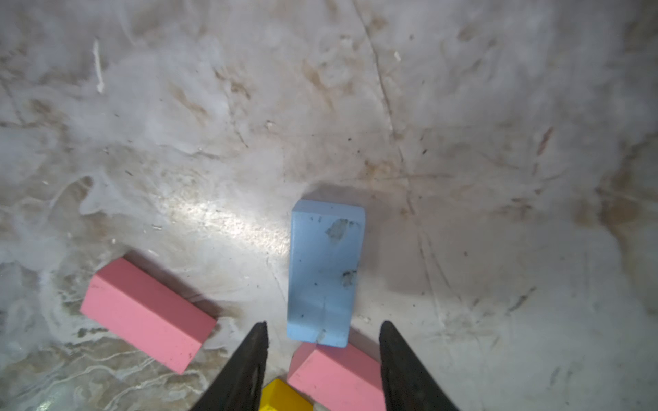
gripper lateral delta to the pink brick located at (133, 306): 9 cm left
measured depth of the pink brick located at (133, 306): 11 cm
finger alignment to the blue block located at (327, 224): 0 cm right, then 4 cm up
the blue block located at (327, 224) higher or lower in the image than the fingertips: higher
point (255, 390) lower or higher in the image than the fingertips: lower
